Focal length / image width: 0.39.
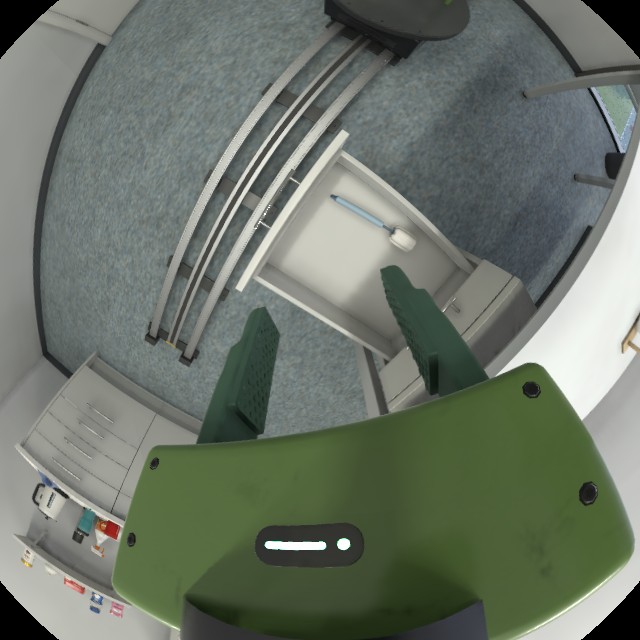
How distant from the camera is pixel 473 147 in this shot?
2.356 feet

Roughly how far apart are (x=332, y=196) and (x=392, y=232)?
0.590ft

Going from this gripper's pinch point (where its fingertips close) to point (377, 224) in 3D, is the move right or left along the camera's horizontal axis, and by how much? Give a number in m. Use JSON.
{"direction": "right", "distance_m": 0.143}

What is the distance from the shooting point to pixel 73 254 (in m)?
0.887

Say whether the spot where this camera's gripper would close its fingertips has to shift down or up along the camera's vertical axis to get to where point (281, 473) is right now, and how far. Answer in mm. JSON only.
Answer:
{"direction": "down", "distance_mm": 43}

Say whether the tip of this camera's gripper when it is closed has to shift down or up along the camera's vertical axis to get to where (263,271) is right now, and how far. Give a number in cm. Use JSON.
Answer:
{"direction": "up", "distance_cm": 10.9}

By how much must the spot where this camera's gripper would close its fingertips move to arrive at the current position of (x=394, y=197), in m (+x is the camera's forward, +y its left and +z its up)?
(0.346, -0.162, 0.260)

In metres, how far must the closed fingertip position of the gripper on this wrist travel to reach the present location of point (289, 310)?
0.955

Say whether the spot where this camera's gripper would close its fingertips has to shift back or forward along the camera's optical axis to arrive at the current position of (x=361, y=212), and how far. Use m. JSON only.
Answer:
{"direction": "forward", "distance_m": 0.434}

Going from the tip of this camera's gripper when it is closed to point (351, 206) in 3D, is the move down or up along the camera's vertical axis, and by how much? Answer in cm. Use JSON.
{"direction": "up", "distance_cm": 27.0}

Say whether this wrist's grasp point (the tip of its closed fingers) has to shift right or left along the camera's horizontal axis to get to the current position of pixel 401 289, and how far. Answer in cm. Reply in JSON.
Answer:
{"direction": "right", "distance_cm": 3.2}

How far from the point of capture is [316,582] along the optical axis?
2.3 cm

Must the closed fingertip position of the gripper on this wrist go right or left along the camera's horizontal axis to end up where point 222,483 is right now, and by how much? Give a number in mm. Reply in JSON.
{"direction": "left", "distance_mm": 25}

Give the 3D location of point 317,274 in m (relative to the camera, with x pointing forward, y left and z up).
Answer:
(0.686, 0.007, 0.127)

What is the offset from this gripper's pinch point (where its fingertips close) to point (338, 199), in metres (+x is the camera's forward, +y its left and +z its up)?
(0.422, -0.042, 0.286)

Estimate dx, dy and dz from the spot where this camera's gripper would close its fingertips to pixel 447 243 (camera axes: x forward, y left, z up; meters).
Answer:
(0.381, -0.303, 0.171)

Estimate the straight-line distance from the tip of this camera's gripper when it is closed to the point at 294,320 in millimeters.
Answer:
977

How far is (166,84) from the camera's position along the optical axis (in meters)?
0.553
